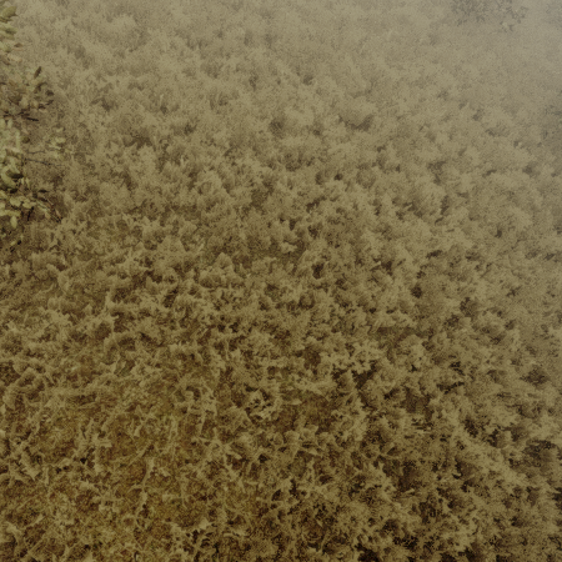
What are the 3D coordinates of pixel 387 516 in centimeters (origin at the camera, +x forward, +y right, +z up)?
(592, 151, -334)

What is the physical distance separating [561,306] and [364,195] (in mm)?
4926

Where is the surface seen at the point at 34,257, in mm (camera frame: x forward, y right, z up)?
(5568, -3531, 336)

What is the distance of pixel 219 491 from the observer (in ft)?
17.7

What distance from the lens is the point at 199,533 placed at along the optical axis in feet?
16.5

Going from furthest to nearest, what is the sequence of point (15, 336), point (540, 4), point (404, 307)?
point (540, 4), point (404, 307), point (15, 336)

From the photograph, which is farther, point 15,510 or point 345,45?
point 345,45

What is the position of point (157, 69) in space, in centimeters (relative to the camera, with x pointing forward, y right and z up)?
(773, -247, 425)

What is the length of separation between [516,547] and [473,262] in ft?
16.4

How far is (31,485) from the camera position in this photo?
4756mm

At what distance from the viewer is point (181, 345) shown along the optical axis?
6.05 m

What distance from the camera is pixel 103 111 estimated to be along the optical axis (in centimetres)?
730

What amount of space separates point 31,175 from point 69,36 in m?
3.85

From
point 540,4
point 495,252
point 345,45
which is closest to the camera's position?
point 495,252

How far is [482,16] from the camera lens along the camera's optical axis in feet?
43.9

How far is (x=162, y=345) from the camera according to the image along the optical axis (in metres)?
5.97

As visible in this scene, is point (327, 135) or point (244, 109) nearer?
point (244, 109)

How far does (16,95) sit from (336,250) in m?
5.32

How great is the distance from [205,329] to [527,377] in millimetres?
6389

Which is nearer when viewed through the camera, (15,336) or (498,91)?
(15,336)

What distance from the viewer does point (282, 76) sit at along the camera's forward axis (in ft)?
30.3

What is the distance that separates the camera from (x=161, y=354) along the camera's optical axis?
590 cm

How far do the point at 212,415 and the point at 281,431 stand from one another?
3.46 feet
